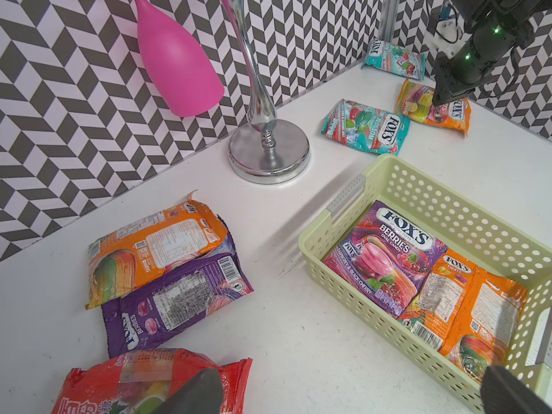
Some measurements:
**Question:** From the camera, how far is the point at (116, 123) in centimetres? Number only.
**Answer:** 46.8

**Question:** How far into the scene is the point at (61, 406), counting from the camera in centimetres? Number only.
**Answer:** 29.4

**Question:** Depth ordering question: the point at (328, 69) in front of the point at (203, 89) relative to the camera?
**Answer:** no

